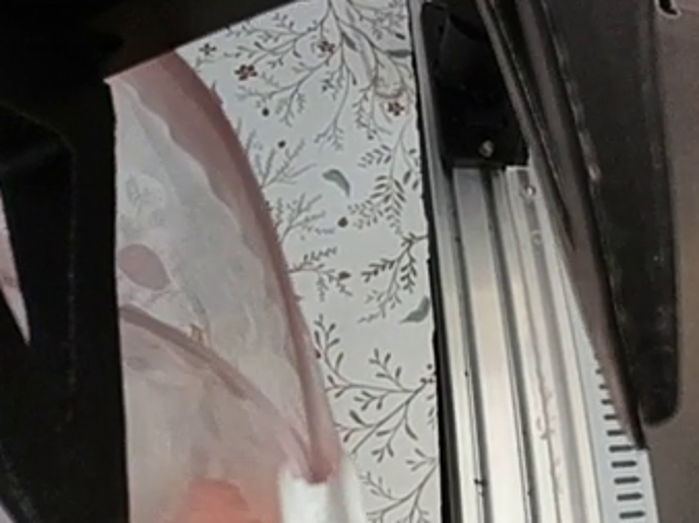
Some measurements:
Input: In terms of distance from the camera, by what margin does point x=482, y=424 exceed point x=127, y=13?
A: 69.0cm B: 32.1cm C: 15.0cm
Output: B: 32.1cm
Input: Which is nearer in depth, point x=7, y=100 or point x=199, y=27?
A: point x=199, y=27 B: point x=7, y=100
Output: B: point x=7, y=100
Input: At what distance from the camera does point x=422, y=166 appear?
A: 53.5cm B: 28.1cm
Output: A: 53.5cm
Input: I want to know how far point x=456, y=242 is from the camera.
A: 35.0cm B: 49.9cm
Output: B: 49.9cm
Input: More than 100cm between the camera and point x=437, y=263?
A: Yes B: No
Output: B: No
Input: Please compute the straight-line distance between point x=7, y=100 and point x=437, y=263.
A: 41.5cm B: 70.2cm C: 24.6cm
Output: A: 41.5cm
